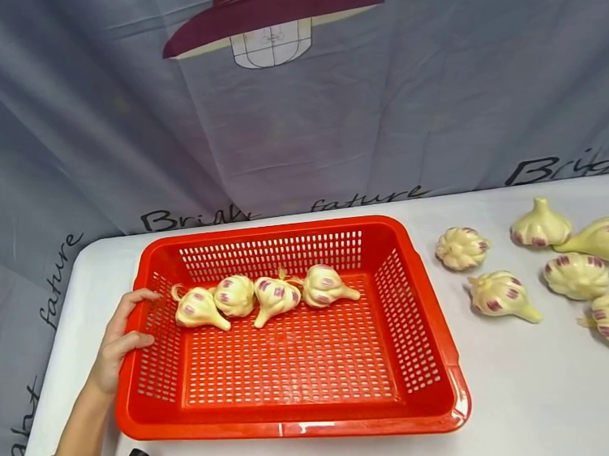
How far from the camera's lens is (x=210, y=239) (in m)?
0.525

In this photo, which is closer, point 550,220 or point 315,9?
point 315,9

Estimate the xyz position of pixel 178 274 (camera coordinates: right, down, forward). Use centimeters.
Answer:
(-18.2, 7.5, 54.2)

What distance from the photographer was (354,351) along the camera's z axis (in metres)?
0.521

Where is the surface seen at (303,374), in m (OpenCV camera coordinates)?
(-0.004, 0.206, 0.503)

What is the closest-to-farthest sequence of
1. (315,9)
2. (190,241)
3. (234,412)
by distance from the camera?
(315,9) < (234,412) < (190,241)

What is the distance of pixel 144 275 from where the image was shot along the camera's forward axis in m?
0.483

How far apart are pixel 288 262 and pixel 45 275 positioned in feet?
1.276

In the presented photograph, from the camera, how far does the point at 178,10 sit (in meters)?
0.308

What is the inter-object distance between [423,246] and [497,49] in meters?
0.296

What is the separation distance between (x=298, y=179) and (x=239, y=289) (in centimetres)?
19.8

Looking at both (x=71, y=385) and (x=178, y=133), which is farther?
(x=71, y=385)

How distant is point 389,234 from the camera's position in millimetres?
503

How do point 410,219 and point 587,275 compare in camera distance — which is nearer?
point 587,275

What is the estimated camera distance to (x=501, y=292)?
513 millimetres

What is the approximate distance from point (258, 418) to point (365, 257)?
0.894ft

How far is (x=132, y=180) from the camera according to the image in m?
0.520

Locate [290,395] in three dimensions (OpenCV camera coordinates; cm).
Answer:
(-1.9, 22.9, 48.9)

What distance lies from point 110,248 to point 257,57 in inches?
17.83

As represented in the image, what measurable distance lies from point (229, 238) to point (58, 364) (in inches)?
13.15

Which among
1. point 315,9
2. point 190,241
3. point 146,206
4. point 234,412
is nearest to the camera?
point 315,9

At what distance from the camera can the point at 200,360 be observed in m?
0.512

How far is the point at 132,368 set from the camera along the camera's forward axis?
0.412 m
